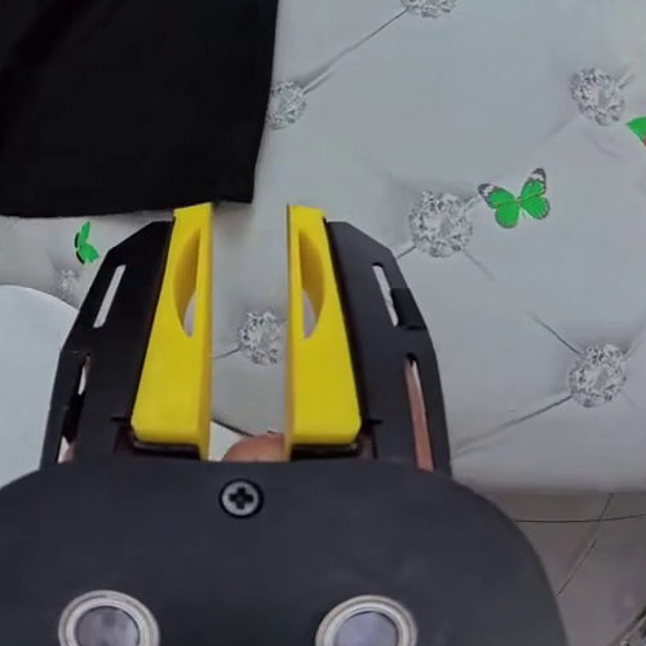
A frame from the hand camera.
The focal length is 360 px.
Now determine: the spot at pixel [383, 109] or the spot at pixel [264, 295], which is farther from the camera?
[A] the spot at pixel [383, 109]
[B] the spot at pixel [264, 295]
B
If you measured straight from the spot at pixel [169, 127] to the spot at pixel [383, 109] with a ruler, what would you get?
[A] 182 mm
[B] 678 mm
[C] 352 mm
A
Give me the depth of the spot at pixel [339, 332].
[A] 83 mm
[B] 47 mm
A
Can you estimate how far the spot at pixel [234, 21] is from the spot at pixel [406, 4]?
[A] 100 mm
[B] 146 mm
B
